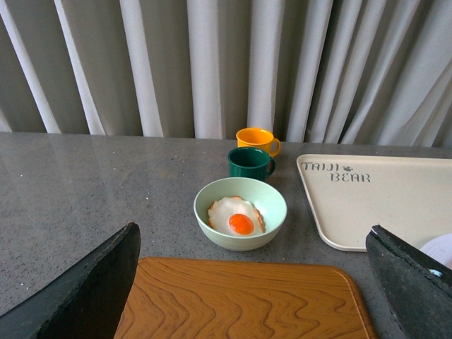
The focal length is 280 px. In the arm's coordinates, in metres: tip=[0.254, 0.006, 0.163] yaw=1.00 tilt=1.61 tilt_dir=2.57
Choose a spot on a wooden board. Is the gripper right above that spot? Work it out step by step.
Wooden board: pixel (181, 298)
Spot straight below the gripper: below the picture
Error right in the picture ≈ -0.051 m
Error up in the picture ≈ 0.133 m
Picture right, in the arm's axes = (cos(yaw), sin(yaw)) = (cos(1.00), sin(1.00)) = (0.540, 0.841)
Picture up, in the arm's axes = (-sin(yaw), cos(yaw)) = (-0.841, 0.540)
Move = error right × picture right + error up × picture up = -0.051 × (0.540, 0.841) + 0.133 × (-0.841, 0.540) = (-0.139, 0.029) m
New position = tip + move = (0.254, 0.006) + (-0.139, 0.029) = (0.115, 0.035) m
Length of the move = √((-0.139)² + 0.029²) = 0.142 m
Lined up (within 0.02 m)? 0.142 ≥ 0.02, so no
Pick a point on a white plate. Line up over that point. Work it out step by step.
White plate: pixel (438, 248)
Spot straight below the gripper: below the picture
Error right in the picture ≈ 0.271 m
Error up in the picture ≈ 0.189 m
Picture right, in the arm's axes = (cos(yaw), sin(yaw)) = (cos(1.00), sin(1.00)) = (0.540, 0.841)
Picture up, in the arm's axes = (-sin(yaw), cos(yaw)) = (-0.841, 0.540)
Move = error right × picture right + error up × picture up = 0.271 × (0.540, 0.841) + 0.189 × (-0.841, 0.540) = (-0.013, 0.330) m
New position = tip + move = (0.254, 0.006) + (-0.013, 0.330) = (0.241, 0.336) m
Length of the move = √((-0.013)² + 0.330²) = 0.330 m
Lined up to begin with (within 0.02 m)? 0.330 ≥ 0.02, so no
